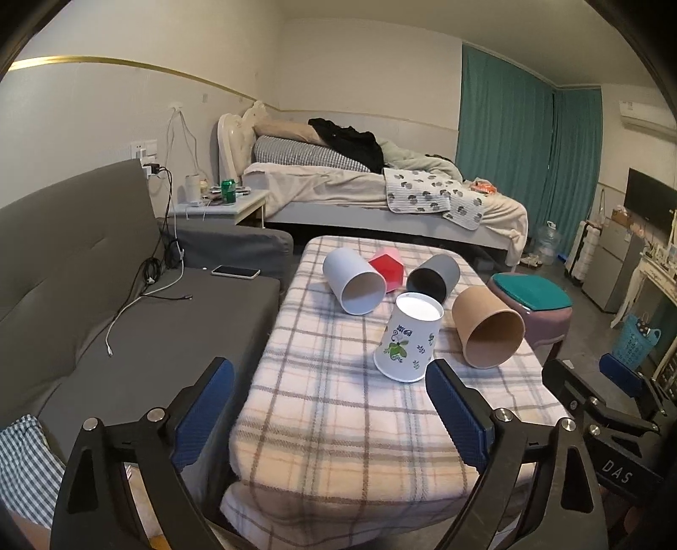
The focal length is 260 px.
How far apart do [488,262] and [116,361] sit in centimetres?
225.3

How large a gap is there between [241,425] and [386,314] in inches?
10.16

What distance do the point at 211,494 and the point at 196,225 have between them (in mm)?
872

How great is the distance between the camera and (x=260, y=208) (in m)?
1.432

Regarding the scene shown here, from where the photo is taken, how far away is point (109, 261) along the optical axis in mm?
578

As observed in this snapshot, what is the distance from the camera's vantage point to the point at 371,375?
0.281 meters

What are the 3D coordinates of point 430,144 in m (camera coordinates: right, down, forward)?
(1.177, -1.689, 2.510)

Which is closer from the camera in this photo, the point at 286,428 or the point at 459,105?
the point at 286,428

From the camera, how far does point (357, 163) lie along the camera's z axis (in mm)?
1537

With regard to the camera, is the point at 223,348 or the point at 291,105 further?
the point at 291,105

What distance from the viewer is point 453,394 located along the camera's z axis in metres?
0.081

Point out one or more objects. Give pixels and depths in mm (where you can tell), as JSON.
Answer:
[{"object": "grey sofa", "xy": [176, 338], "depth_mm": 570}, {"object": "printed paper cup", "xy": [408, 343], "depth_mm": 253}, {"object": "plaid-covered desk", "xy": [339, 406], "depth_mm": 241}, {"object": "brown cup", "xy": [487, 332], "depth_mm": 331}, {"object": "grey cup", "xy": [434, 279]}, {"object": "red-pink cup", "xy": [387, 271]}]

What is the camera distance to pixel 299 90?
227.8cm

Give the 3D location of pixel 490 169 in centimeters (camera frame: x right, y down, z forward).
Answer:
(204.5, -152.4, 258.3)

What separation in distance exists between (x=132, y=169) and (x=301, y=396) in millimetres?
938

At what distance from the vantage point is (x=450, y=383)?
0.086m

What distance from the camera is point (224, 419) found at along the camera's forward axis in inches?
17.01

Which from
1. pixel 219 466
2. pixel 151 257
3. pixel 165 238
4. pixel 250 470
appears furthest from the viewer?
pixel 165 238
